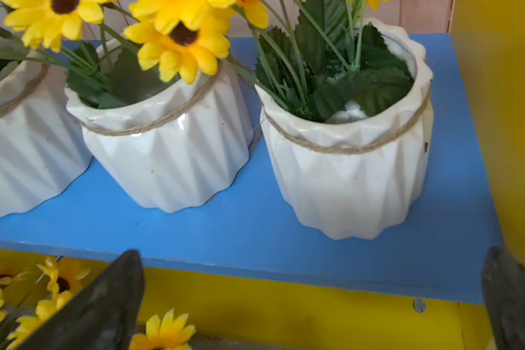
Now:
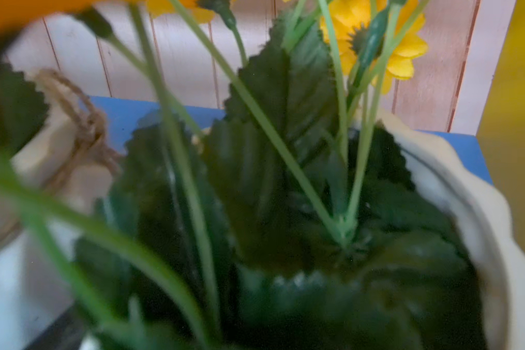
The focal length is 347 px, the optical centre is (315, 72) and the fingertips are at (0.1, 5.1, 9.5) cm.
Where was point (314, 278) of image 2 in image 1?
[342, 75]
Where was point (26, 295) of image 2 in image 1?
[218, 112]
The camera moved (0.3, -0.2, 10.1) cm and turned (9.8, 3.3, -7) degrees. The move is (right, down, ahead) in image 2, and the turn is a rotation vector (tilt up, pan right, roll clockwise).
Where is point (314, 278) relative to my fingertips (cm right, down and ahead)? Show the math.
Same point in image 1: (342, 75)
Lens distortion: small, but non-square pixels can throw off triangulation
Estimated depth ≈ 6.6 cm
Right of the camera ≈ 0.0 cm
Down from the camera ≈ 3.6 cm
Offset = (right, down, depth) − fingertips = (0.0, 3.6, 6.6) − (0.1, 5.1, 9.5) = (-0.1, -1.5, -2.9) cm
Between the fingers? no
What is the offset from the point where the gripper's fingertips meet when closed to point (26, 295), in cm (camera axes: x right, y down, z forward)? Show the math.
Same point in image 1: (218, 112)
Lens distortion: small
Corrected for the turn = (218, 112) rotated by (-9.8, -3.3, 7) degrees = (184, 161)
Parallax in x = 184 − 26 = 158 px
Pixels from centre = 184 − 315 = -131 px
Depth = (focal length × move right − pixels from centre × move ahead) / parallax = (347 × 0.3 − (-131) × 10.1) / 158 = (104.1 − (-1323.1)) / 158 = 1427.2 / 158 = 9.0 cm
Right of the camera ≈ -7.5 cm
Down from the camera ≈ 5.4 cm
Offset = (right, down, depth) − fingertips = (-7.5, 5.4, 9.0) − (0.1, 5.1, 9.5) = (-7.6, 0.3, -0.5) cm
Between the fingers? no
